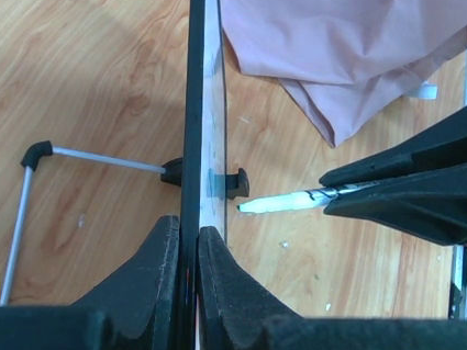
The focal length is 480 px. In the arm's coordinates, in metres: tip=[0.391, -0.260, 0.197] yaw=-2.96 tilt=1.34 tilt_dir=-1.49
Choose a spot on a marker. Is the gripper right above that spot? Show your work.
Marker: pixel (277, 200)
Where the gripper would land: (72, 315)
Offset right in the picture ≈ 0.082 m
Offset up in the picture ≈ 0.052 m
Picture right, in the arm's axes = (cos(yaw), sin(yaw)) = (cos(-2.96), sin(-2.96)) = (-0.984, -0.181)
Picture up, in the arm's axes = (-sin(yaw), cos(yaw)) = (0.181, -0.984)
Move = offset right · picture right + offset up · picture up = 0.082 · (-0.984, -0.181) + 0.052 · (0.181, -0.984) = (-0.071, -0.066) m
New position = tip + move = (0.391, -0.260) + (-0.071, -0.066) = (0.320, -0.326) m
Distance to move = √((-0.071)² + (-0.066)²) = 0.097 m
Lined up (within 0.02 m)? 0.097 ≥ 0.02, so no
